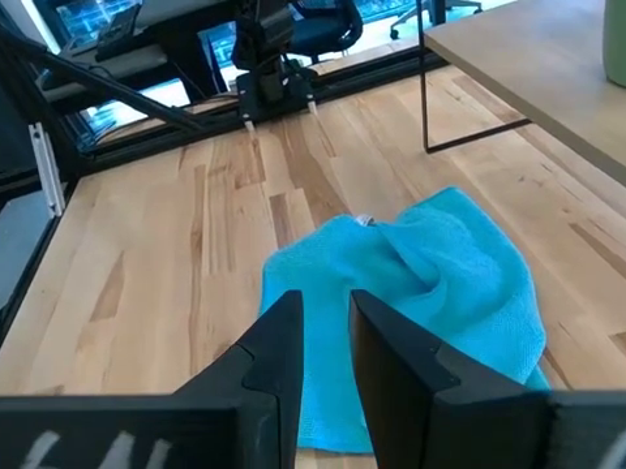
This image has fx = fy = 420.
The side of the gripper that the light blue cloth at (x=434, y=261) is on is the right.
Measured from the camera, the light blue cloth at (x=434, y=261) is 32.6 centimeters away.
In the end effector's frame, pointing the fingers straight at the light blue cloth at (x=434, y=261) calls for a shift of 10.0 centimeters to the right and 7.8 centimeters down.
